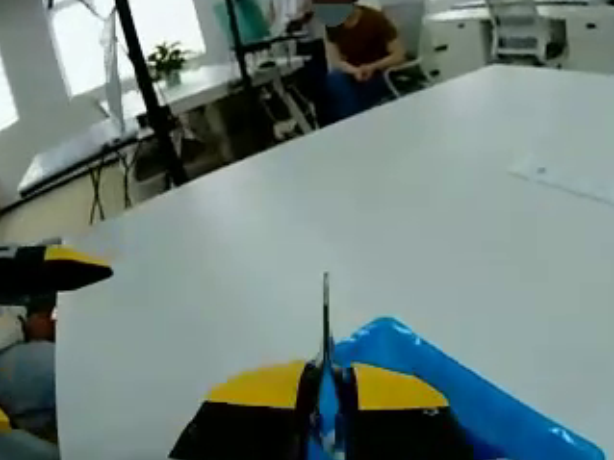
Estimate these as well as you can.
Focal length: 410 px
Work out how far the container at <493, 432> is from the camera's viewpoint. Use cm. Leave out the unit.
19
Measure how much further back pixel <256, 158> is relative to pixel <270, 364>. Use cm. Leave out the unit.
44
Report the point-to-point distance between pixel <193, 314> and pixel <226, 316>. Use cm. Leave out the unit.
4
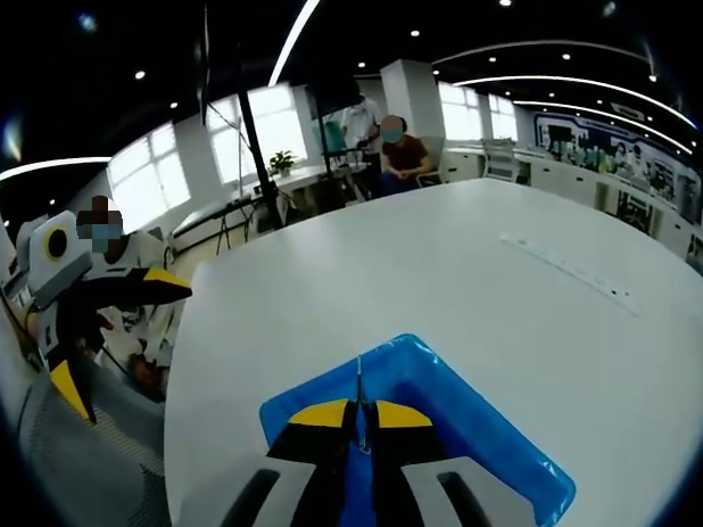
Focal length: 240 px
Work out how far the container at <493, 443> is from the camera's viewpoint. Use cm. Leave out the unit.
9
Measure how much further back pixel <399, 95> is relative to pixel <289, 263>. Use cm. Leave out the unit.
253
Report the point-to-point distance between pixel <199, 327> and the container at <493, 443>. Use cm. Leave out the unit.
38
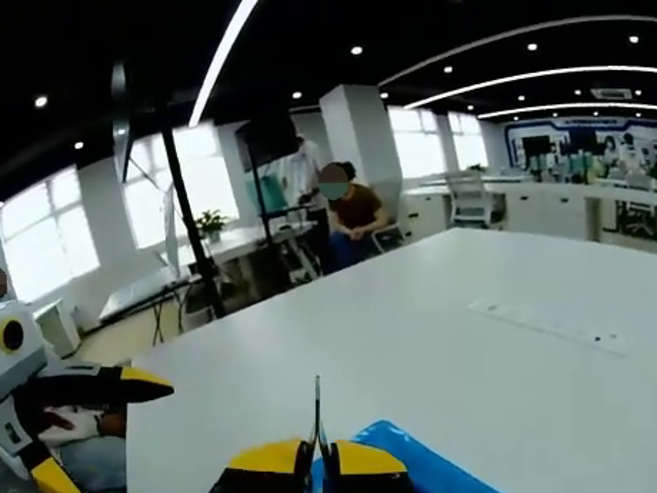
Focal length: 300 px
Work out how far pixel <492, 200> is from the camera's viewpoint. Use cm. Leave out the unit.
246
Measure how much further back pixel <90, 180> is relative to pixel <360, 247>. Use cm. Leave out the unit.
106
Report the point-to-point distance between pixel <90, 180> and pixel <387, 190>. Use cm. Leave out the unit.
382
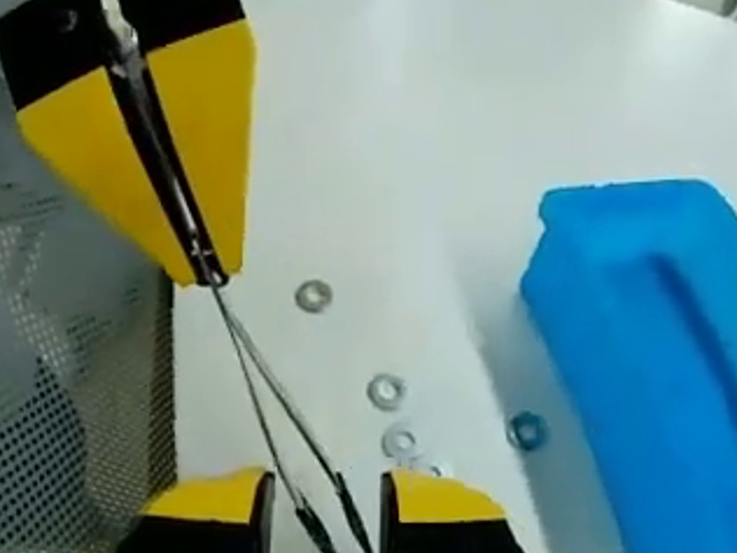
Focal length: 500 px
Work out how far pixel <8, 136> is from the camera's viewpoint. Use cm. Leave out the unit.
15
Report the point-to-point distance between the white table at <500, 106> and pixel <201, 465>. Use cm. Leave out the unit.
29
